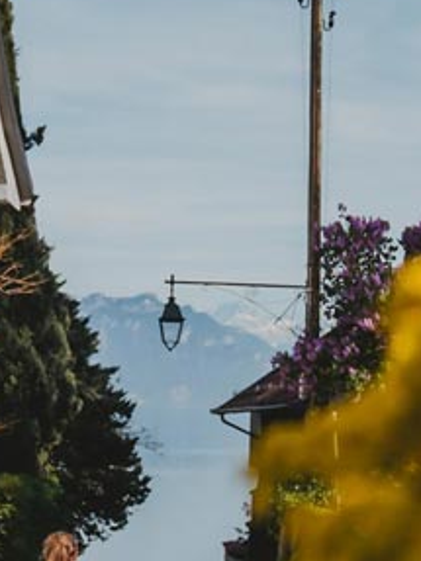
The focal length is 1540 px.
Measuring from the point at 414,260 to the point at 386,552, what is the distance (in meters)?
0.50

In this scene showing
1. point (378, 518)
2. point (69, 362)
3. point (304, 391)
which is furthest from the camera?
point (69, 362)

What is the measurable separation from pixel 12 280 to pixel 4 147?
6.43 meters

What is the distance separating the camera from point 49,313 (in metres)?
31.2

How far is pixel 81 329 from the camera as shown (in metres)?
34.6

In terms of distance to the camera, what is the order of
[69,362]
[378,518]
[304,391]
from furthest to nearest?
[69,362]
[304,391]
[378,518]

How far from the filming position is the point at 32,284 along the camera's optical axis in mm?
30177

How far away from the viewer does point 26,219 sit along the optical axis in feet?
100

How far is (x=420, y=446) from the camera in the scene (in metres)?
1.79

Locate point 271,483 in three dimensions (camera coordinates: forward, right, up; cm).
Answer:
(190, 8, -25)

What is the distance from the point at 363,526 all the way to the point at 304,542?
83 mm

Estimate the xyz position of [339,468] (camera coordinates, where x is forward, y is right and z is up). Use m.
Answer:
(1.84, 0.16, -0.23)

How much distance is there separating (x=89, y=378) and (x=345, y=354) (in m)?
23.4

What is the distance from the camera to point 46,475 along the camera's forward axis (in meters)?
30.8

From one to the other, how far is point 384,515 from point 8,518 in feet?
88.7

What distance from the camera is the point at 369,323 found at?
431 inches

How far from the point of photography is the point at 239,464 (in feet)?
7.13

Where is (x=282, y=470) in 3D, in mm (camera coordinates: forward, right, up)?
(1860, 88, -230)

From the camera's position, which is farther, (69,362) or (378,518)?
(69,362)

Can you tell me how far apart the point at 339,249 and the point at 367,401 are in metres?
10.2

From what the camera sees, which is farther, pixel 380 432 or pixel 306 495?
pixel 306 495

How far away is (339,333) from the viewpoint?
11686mm
